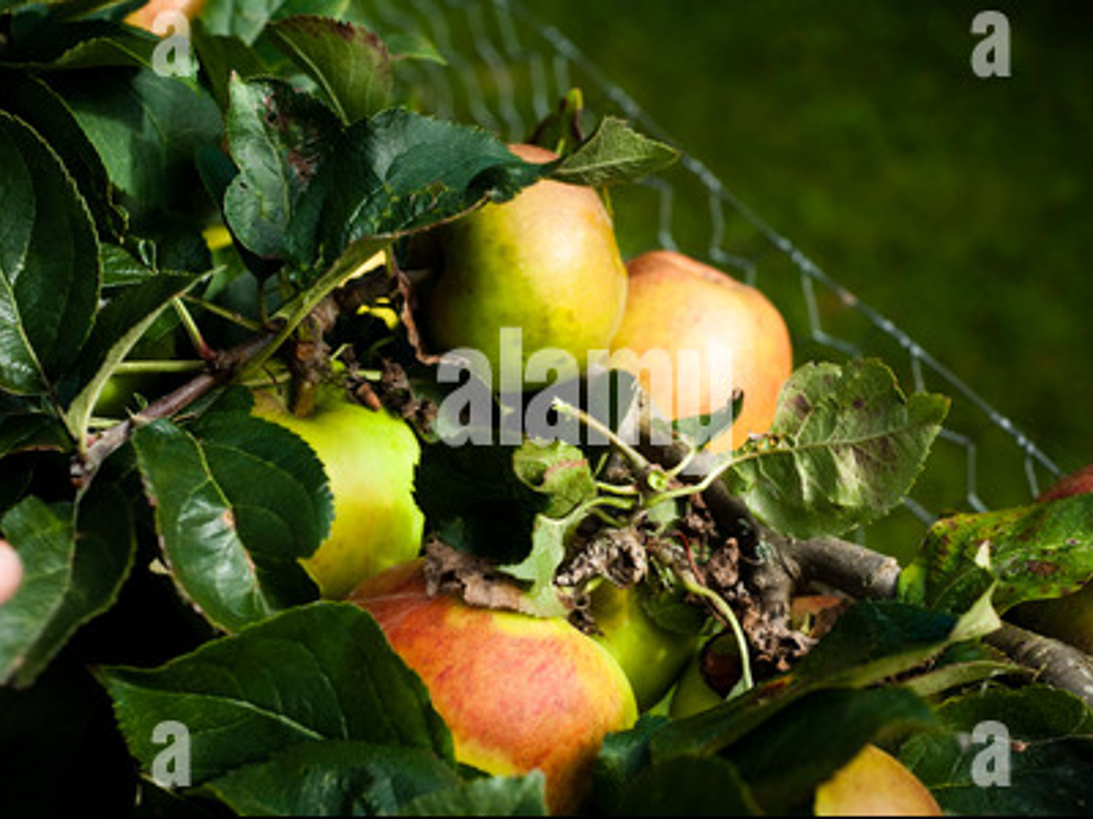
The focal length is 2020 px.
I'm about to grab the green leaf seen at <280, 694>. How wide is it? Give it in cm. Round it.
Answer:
Maybe 4 centimetres.
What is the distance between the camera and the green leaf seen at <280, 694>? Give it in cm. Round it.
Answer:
49 centimetres or so.
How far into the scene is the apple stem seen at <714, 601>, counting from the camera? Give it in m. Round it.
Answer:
Roughly 0.55 metres from the viewpoint.
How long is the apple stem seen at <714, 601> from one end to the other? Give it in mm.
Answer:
Roughly 47 millimetres.
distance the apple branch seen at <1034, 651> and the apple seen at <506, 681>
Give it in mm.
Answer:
Roughly 143 millimetres in a straight line.
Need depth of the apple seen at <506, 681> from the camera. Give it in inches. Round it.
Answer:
20 inches.
